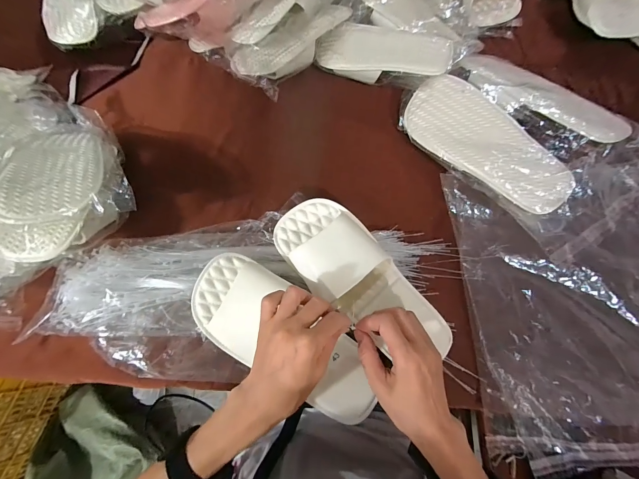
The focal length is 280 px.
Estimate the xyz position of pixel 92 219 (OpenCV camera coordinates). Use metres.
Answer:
(-0.299, -0.027, 0.368)

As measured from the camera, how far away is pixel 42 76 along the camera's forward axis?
0.54 m

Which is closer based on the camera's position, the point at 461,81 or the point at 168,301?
the point at 168,301

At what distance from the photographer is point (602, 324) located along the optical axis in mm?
359

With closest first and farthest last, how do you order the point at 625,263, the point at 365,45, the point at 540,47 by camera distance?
the point at 625,263, the point at 365,45, the point at 540,47

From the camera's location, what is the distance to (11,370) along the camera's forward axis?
38.3 centimetres

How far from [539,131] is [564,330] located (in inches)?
10.83

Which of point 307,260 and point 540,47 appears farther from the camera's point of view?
point 540,47

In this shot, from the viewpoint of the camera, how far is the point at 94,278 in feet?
1.21

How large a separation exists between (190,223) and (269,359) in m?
0.27

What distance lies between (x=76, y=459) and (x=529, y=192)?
1.39 meters

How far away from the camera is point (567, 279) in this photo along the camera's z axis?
38.1 centimetres

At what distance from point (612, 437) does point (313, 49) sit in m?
0.68

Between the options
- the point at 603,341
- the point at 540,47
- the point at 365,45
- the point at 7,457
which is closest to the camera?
the point at 603,341

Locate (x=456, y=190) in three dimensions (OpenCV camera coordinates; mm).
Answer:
(210, -75, 428)

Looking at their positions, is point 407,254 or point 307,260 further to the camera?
point 407,254

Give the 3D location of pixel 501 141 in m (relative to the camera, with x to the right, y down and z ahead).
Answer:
(0.270, -0.146, 0.415)

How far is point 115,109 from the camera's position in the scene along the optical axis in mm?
523

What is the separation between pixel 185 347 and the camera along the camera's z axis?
36.8 centimetres

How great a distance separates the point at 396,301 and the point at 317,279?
11.2 cm

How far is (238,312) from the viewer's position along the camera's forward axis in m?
0.35

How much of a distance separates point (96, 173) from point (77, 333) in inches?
8.24

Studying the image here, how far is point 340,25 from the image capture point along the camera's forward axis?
1.617 ft
